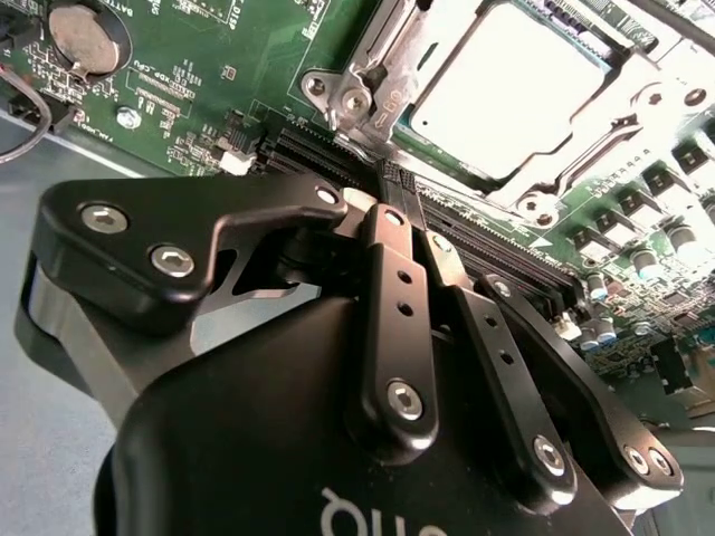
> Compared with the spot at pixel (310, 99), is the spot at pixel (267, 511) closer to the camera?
Yes.
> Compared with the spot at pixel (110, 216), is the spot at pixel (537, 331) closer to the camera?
No.
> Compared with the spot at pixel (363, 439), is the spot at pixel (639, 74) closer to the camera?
No.
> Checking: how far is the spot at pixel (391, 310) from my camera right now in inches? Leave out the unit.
3.4
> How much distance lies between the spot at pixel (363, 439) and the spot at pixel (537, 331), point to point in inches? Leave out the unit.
2.7
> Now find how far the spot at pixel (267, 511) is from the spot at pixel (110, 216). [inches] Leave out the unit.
2.1
